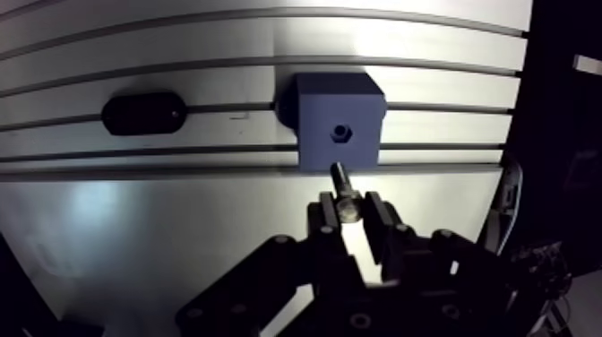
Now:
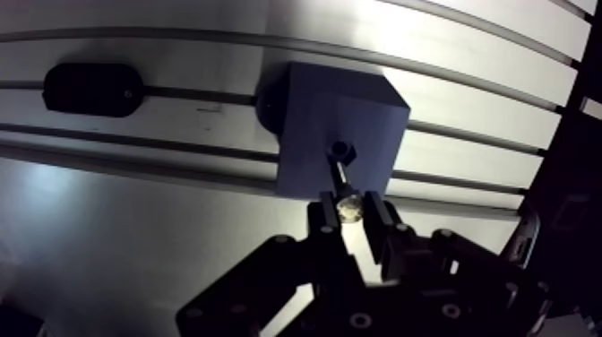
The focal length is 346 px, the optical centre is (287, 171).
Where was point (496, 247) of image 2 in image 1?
[486, 198]
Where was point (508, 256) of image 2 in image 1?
[499, 204]
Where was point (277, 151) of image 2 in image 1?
[295, 142]
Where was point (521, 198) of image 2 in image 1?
[501, 152]
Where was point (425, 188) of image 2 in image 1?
[416, 154]
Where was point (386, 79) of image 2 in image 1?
[368, 75]
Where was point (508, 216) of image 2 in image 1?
[491, 168]
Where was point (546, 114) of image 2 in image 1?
[506, 79]
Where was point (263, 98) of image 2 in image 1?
[280, 103]
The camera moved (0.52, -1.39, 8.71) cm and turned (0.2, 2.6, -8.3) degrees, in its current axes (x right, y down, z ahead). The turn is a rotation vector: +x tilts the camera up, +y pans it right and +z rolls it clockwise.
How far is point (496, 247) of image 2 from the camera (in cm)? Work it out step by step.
Same point in image 1: (486, 198)
Lens distortion: too large to triangulate
Depth ~ 33.8 cm
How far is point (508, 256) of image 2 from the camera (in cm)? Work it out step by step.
Same point in image 1: (499, 204)
Lens distortion: too large to triangulate
Depth ~ 34.3 cm
